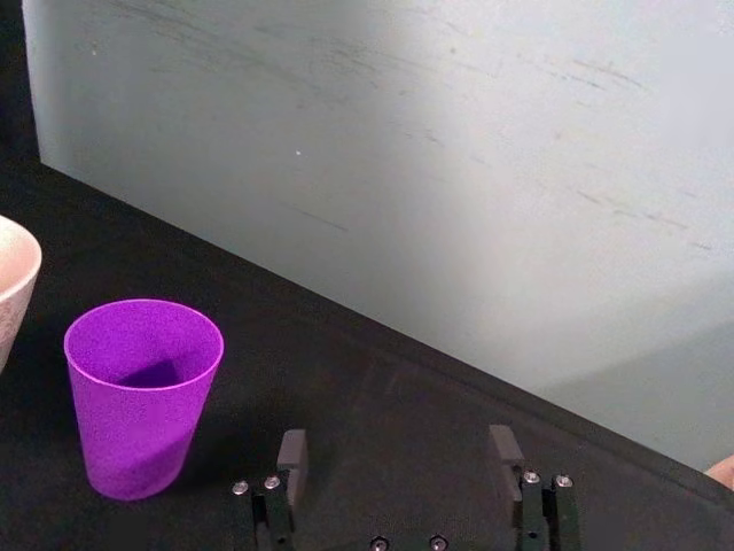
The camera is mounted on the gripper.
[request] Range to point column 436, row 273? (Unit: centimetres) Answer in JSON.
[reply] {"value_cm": 73.1}
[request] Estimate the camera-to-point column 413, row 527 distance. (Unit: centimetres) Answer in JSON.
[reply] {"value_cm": 26.6}
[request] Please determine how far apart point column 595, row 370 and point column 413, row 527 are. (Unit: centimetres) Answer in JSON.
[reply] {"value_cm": 55.4}
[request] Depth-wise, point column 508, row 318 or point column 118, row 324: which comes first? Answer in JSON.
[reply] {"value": "point column 118, row 324"}
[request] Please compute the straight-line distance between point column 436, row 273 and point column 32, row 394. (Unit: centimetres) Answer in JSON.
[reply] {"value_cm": 56.6}
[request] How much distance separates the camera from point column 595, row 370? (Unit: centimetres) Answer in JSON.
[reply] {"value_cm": 70.9}
